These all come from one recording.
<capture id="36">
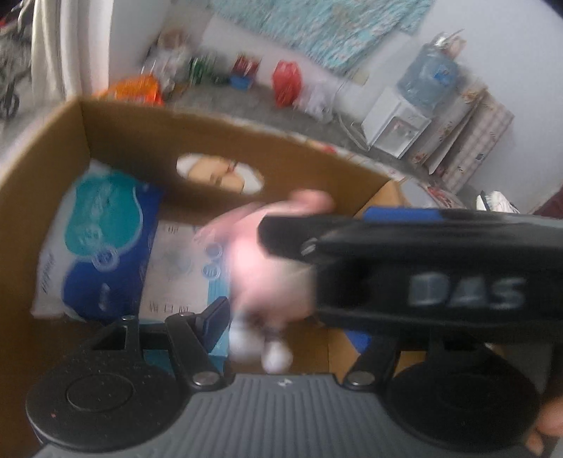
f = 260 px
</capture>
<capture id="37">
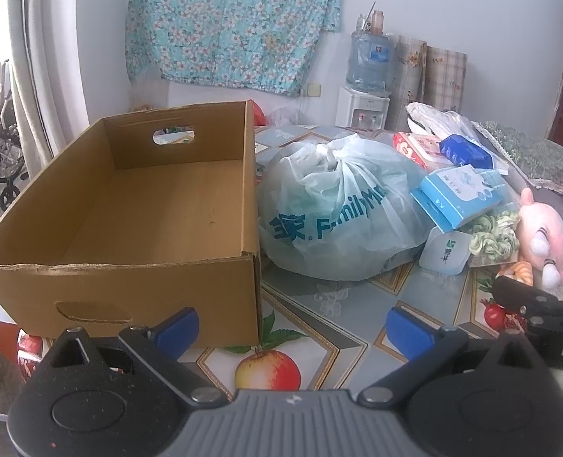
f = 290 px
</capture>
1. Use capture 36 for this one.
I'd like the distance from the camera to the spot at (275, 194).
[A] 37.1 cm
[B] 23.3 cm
B
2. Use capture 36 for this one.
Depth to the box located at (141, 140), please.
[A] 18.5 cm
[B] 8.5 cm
A
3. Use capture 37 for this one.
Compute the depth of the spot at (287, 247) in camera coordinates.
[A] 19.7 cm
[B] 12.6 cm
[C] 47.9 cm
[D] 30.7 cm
D
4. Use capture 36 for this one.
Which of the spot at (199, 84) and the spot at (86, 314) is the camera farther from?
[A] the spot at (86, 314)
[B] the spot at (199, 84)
B
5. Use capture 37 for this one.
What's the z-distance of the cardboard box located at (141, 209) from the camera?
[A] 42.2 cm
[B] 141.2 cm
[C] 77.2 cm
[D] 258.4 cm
A
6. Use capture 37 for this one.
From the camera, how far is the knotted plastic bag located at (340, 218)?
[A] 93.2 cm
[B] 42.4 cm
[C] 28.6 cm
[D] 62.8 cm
C
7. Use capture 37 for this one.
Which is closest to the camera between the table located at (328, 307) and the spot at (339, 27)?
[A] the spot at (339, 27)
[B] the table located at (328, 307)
B
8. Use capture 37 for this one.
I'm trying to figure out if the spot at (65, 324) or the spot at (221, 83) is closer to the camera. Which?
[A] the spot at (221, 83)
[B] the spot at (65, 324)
B
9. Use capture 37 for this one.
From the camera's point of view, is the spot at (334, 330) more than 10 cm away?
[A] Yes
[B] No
A
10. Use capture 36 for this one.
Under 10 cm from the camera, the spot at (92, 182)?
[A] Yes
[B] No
B
